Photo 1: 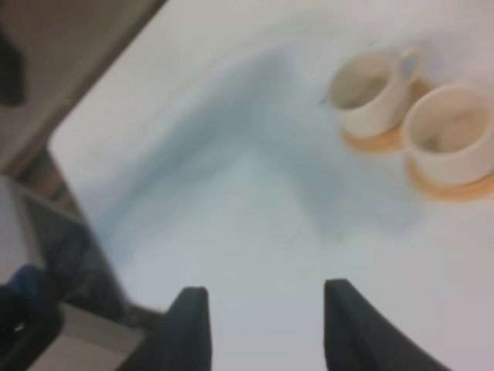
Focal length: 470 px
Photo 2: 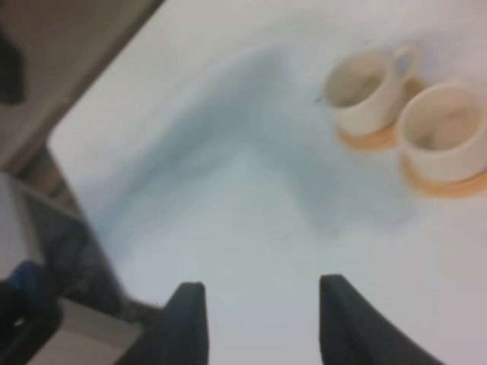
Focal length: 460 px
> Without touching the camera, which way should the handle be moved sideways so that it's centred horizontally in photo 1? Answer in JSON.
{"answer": "left"}
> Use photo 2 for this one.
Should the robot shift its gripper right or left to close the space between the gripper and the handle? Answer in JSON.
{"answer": "right"}
